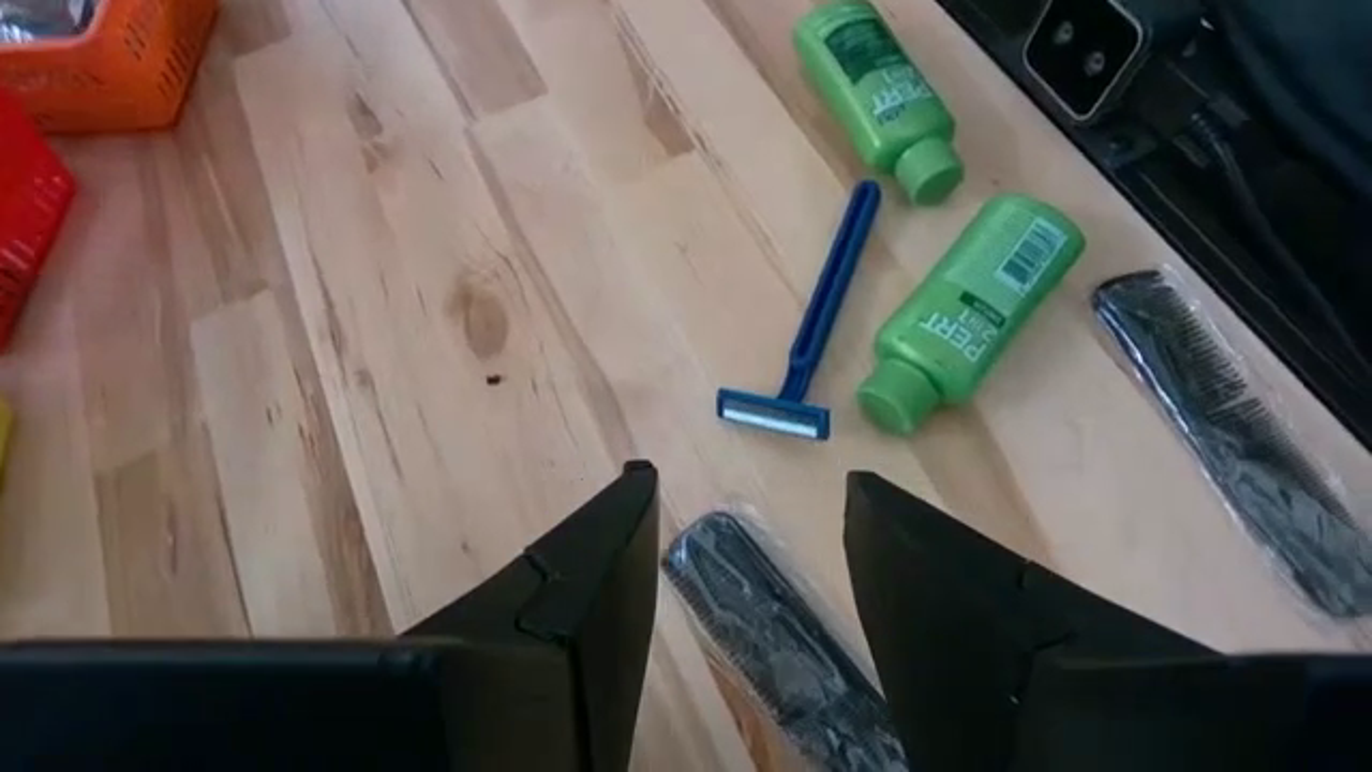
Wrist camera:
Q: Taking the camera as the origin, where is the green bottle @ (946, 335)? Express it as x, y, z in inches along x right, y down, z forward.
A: [3.4, -0.8, 9.3]
